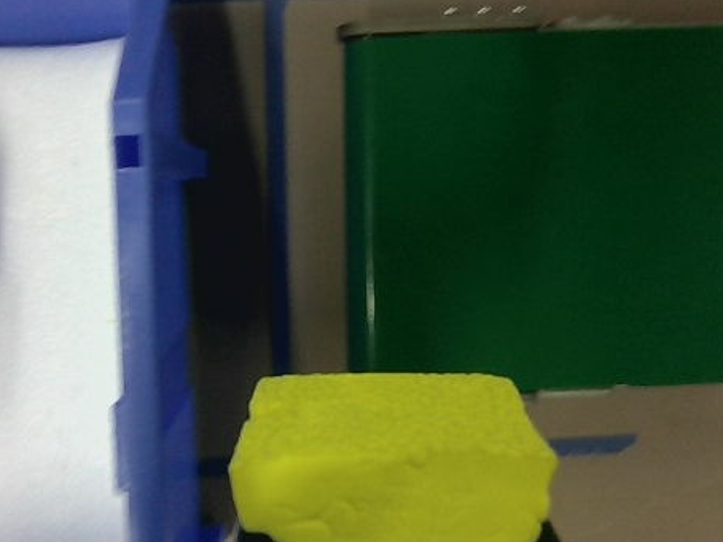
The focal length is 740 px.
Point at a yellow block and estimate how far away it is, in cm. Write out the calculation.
Location: (398, 488)
Endpoints: (238, 506), (548, 506)
Apparent span = 548 - 238 = 310 px
Real span ≈ 5.6 cm
Depth = focal length × real span / apparent span = 740 × 5.6 / 310 = 13.4 cm
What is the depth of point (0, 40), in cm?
33.7
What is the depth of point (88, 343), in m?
0.346
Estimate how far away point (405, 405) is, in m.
0.145
